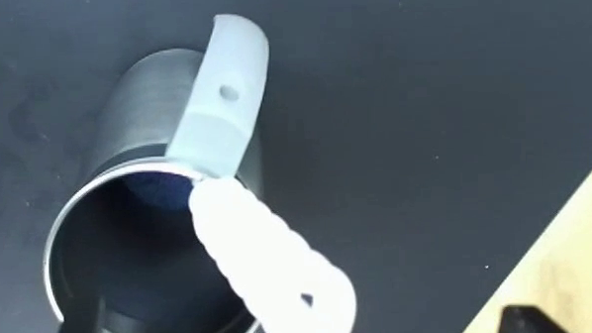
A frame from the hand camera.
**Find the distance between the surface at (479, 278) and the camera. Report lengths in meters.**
0.529 m.

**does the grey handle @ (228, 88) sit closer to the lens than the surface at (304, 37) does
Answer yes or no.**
Yes.

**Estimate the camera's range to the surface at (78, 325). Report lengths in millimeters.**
133 mm.

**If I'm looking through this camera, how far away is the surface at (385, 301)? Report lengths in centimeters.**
52.7 cm.

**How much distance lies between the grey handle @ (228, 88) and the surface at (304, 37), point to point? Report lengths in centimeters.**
21.4 cm.

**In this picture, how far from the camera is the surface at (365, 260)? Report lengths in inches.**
20.3 in.

